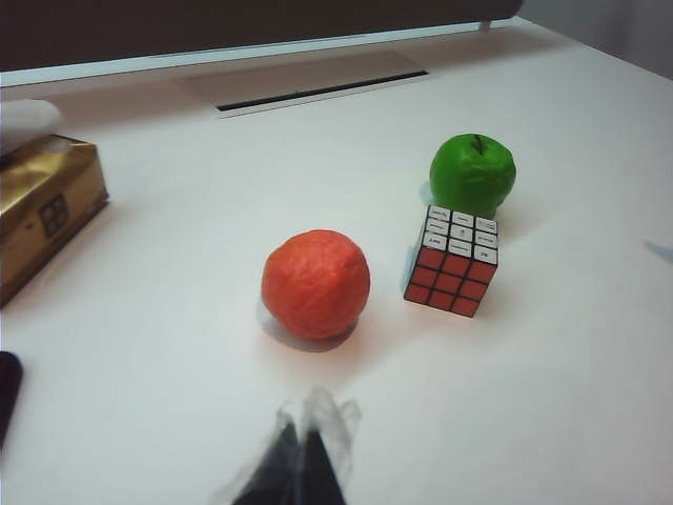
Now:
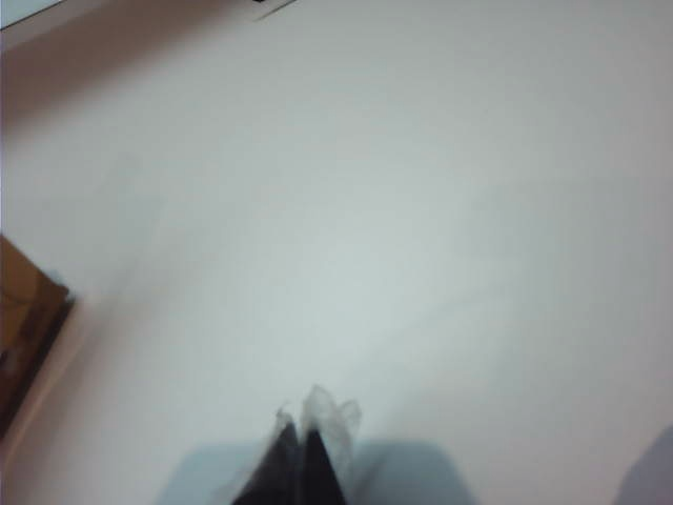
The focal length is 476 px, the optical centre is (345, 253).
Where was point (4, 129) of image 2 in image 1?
[77, 129]
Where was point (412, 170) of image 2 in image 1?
[259, 195]
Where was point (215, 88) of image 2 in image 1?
[187, 142]
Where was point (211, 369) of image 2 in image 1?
[161, 233]
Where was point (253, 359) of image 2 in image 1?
[177, 233]
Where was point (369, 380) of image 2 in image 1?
[215, 247]
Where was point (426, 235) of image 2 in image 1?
[253, 215]
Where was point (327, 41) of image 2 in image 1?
[246, 137]
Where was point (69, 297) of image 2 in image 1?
[108, 200]
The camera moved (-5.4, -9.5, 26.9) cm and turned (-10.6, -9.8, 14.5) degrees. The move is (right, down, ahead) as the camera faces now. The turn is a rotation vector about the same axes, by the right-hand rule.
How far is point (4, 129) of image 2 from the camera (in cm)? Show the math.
In image 1: (77, 129)
Lens distortion: small
With the camera's turn undone = (77, 129) rotated by (10.6, 9.8, -14.5) degrees = (133, 106)
Shift in x = 133 - 4 = 129 px
Pixels from centre = 133 - 345 = -212 px
Depth = (focal length * move right - pixels from centre * move ahead) / shift = (476 * (-5.4) - (-212) * 26.9) / 129 = (-2570.4 - (-5702.8)) / 129 = 3132.4 / 129 = 24.3 cm
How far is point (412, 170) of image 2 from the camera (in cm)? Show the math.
In image 1: (259, 195)
Lens distortion: small
With the camera's turn undone = (259, 195) rotated by (10.6, 9.8, -14.5) degrees = (316, 119)
Shift in x = 316 - 412 = -96 px
Pixels from centre = 316 - 345 = -29 px
Depth = (focal length * move right - pixels from centre * move ahead) / shift = (476 * (-5.4) - (-29) * 26.9) / (-96) = (-2570.4 - (-780.1)) / (-96) = -1790.3 / (-96) = 18.6 cm
